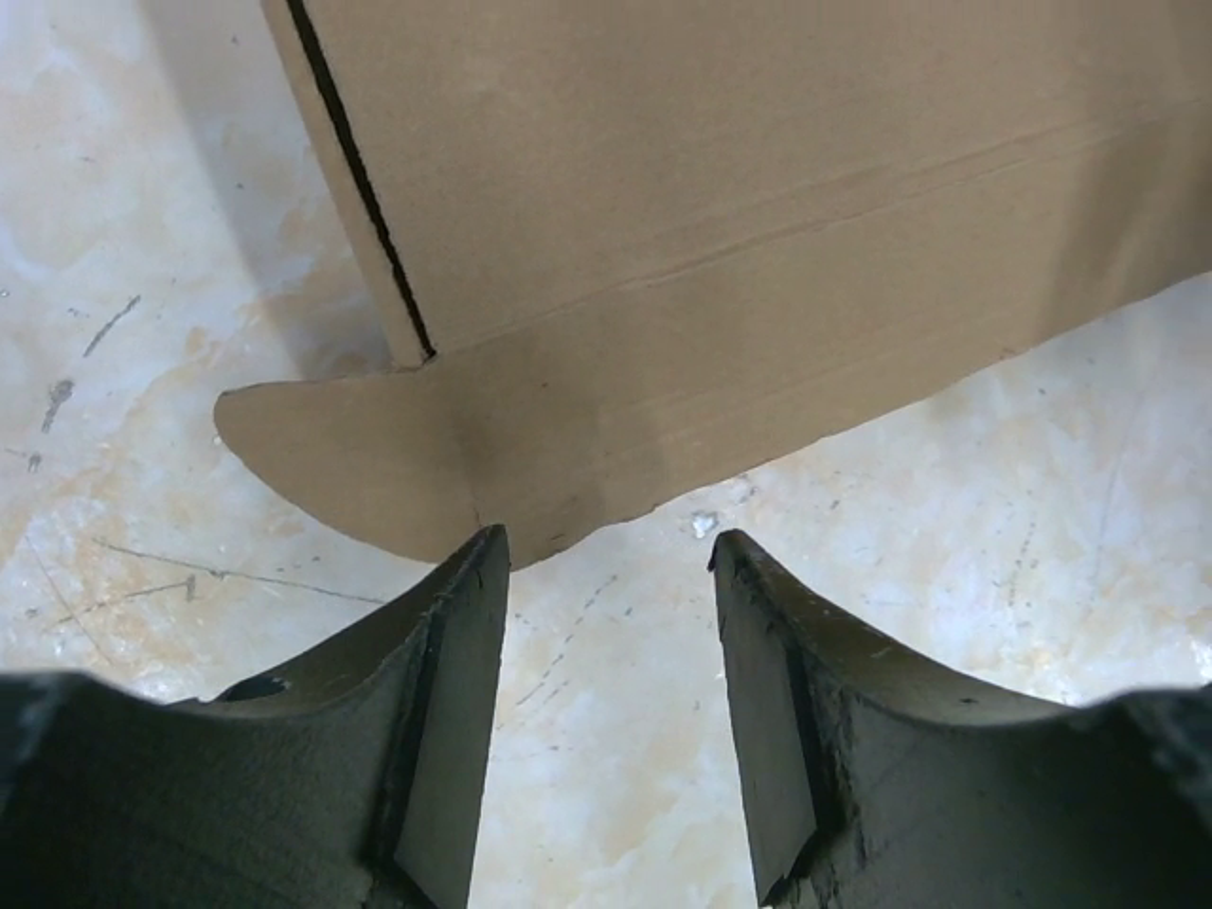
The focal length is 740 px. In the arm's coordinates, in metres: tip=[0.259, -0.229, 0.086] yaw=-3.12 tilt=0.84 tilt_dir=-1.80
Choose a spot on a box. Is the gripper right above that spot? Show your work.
Box: pixel (671, 241)
Where the gripper would land: (587, 527)
Offset right in the image ~ 0.014 m
Offset up in the image ~ 0.064 m
Image right, in the arm's axes = (cos(yaw), sin(yaw)) = (cos(-3.12), sin(-3.12)) = (-1.000, -0.022)
Image up, in the arm's axes = (-sin(yaw), cos(yaw)) = (0.022, -1.000)
Move = offset right * image right + offset up * image up = 0.014 * (-1.000, -0.022) + 0.064 * (0.022, -1.000) = (-0.013, -0.064) m
New position = tip + move = (0.259, -0.229) + (-0.013, -0.064) = (0.246, -0.293) m
Length of the move = sqrt((-0.013)**2 + (-0.064)**2) = 0.065 m
Lined up (within 0.02 m)? 0.065 >= 0.02, so no
